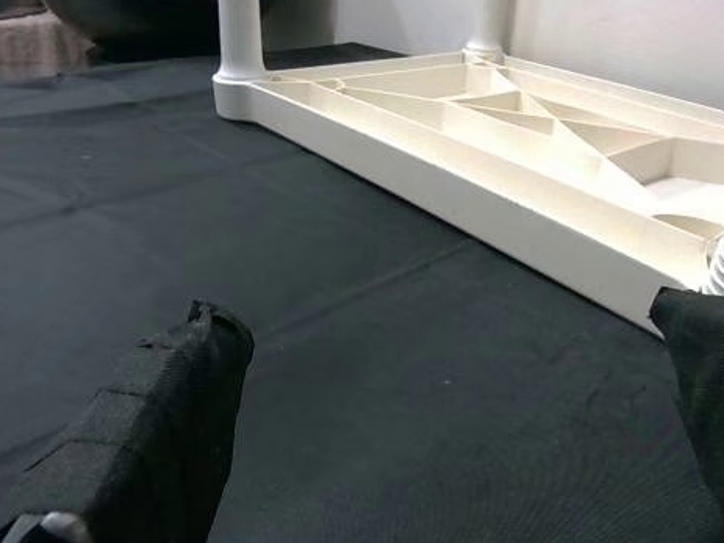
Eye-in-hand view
<question>Between pixel (612, 312) and pixel (61, 52), how much farther out is the latter?
[a] 88 mm [b] 728 mm [c] 360 mm [d] 178 mm</question>
<answer>b</answer>
<question>camera to pixel (538, 249) distance pls
[a] 362 mm [b] 703 mm</question>
<answer>a</answer>
<question>Going by depth from the camera, is pixel (222, 265) the nearer one relative to pixel (501, 517)?
[a] No [b] Yes</question>
<answer>a</answer>
